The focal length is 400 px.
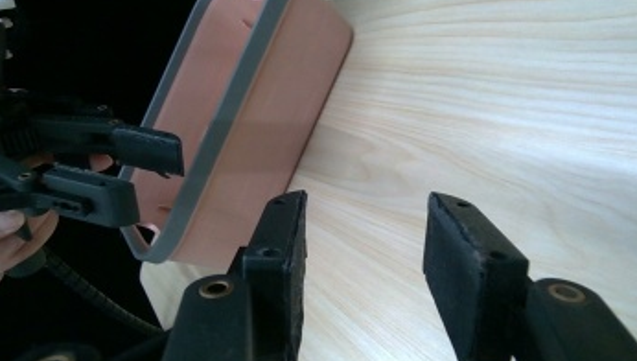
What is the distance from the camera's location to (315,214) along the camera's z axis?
0.314m

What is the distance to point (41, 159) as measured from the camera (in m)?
0.243

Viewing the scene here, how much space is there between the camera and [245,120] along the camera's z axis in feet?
1.008

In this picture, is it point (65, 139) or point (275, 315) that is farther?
point (65, 139)

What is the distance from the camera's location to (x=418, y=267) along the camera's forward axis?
0.227 metres

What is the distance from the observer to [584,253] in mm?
168

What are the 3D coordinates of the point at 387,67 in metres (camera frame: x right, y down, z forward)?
(0.053, -0.087, 0.310)

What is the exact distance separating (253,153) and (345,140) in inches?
2.89

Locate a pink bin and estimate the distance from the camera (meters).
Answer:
(251, 111), 0.307 meters

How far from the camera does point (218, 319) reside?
6.1 centimetres

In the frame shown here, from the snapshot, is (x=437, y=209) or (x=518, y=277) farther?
(x=437, y=209)

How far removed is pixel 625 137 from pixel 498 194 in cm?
6.0

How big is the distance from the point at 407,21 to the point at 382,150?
0.356ft

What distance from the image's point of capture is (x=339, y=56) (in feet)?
1.145

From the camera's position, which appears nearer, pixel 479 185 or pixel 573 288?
pixel 573 288

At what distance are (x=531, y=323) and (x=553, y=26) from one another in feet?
0.683

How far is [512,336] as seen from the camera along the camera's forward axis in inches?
2.81

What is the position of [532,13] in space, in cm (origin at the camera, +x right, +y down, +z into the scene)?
(12.4, -9.6, 22.9)
